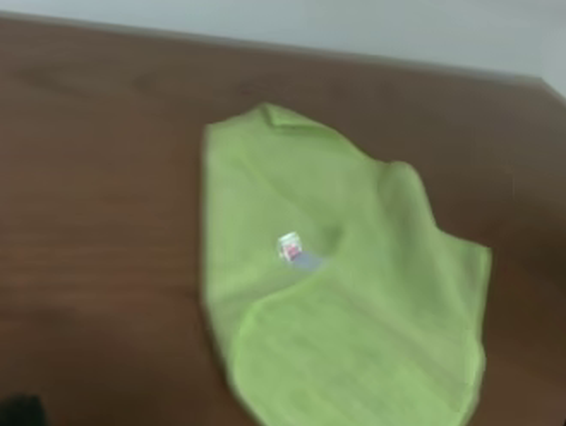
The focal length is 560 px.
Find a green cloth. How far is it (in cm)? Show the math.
Location: (347, 330)
Endpoints: (205, 254), (478, 382)
Apparent span = √((478 - 205)² + (382 - 254)²) = 302 px
Real span ≈ 21.6 cm
Distance from the camera = focal length · real span / apparent span = 560 · 21.6 / 302 = 40.1 cm
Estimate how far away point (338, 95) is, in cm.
65.5
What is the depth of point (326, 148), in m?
0.533
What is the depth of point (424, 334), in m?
0.414
